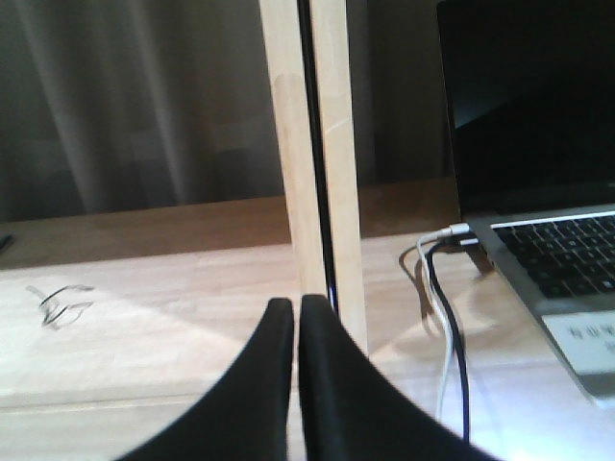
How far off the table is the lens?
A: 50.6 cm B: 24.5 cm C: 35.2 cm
B: 24.5 cm
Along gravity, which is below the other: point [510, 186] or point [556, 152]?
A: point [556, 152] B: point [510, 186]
B: point [510, 186]
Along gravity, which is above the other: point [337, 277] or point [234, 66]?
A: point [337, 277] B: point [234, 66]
B: point [234, 66]
